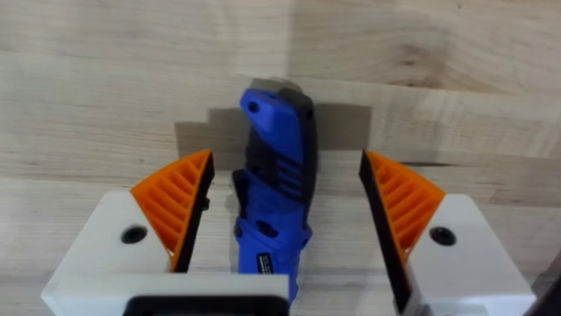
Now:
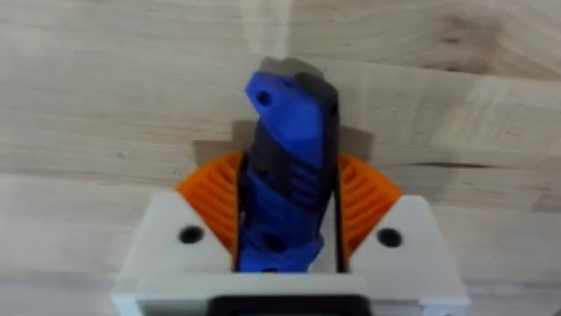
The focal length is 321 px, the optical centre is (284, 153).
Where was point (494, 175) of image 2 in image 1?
[455, 172]
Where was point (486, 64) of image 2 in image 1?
[437, 81]
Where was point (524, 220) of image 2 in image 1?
[486, 213]
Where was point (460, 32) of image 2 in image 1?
[414, 56]
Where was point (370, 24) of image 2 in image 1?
[344, 51]
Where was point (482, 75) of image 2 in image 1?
[435, 89]
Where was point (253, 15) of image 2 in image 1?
[254, 46]
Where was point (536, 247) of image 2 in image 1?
[499, 238]
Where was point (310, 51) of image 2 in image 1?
[299, 72]
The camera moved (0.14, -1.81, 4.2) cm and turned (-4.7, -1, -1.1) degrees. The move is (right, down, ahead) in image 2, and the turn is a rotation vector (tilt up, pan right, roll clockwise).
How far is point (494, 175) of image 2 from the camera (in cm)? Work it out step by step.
In image 1: (455, 172)
Lens distortion: small
Corrected for the turn = (455, 172) rotated by (4.7, 1, 1.1) degrees = (462, 149)
Parallax in x = 462 - 494 = -32 px
Pixels from centre = 462 - 284 = 178 px
Depth = (focal length * move right - pixels from centre * move ahead) / parallax = (321 * 0.14 - 178 * 4.2) / (-32) = (44.94 - 747.6) / (-32) = -702.66 / (-32) = 22.0 cm
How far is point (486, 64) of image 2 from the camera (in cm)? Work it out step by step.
In image 1: (437, 81)
Lens distortion: small
Corrected for the turn = (437, 81) rotated by (4.7, 1, 1.1) degrees = (449, 55)
Parallax in x = 449 - 486 = -37 px
Pixels from centre = 449 - 284 = 165 px
Depth = (focal length * move right - pixels from centre * move ahead) / parallax = (321 * 0.14 - 165 * 4.2) / (-37) = (44.94 - 693) / (-37) = -648.06 / (-37) = 17.5 cm
